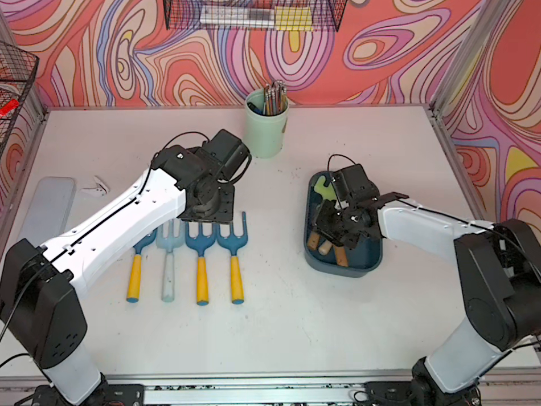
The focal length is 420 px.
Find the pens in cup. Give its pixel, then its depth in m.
(274, 93), 1.011 m
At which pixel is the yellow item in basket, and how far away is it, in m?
(301, 15), 0.929 m
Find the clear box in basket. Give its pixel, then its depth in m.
(242, 17), 0.836 m
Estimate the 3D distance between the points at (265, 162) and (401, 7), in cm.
51.6
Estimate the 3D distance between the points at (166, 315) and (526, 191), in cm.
82.5
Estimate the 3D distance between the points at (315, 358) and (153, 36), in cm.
83.5
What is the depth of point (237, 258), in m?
0.93
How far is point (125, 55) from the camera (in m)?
1.14
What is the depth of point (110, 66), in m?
1.16
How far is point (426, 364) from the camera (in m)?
0.66
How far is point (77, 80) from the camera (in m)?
1.19
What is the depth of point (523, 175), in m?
0.92
